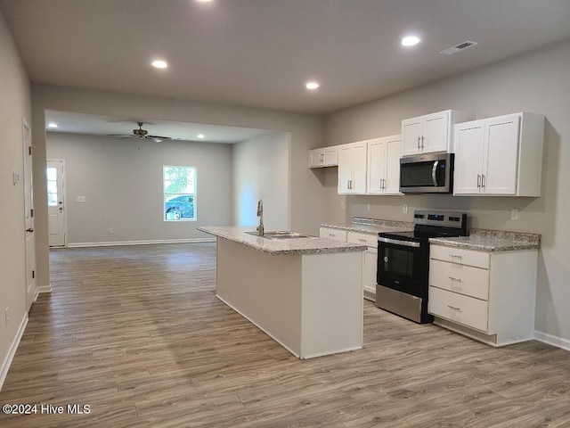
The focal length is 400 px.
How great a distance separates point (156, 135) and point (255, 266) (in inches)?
239

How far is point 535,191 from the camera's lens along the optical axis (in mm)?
3619

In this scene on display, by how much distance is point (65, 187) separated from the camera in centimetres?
917

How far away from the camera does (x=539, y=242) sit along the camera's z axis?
12.1ft

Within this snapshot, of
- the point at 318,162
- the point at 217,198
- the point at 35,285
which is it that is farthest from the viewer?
the point at 217,198

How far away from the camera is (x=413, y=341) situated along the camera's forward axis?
11.8ft

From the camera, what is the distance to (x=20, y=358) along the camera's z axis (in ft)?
10.2

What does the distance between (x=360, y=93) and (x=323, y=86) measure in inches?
23.3

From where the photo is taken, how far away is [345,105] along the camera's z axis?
245 inches

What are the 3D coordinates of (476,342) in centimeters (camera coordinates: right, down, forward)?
(171, 115, 361)

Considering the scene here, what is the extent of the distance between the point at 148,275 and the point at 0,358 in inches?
144

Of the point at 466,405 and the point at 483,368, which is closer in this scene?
the point at 466,405

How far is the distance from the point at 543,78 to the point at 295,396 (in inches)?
137

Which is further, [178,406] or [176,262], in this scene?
[176,262]

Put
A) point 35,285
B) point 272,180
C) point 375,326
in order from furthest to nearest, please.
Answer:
point 272,180
point 35,285
point 375,326

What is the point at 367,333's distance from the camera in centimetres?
382

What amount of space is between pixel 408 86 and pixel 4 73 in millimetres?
4217

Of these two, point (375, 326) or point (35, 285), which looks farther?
point (35, 285)

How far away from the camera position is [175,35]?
3469mm

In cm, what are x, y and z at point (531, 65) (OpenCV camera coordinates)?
(229, -138, 376)

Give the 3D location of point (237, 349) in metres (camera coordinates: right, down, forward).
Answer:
(-0.40, 1.13, 3.39)

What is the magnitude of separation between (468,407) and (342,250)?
1.37 metres

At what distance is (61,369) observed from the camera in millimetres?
2938
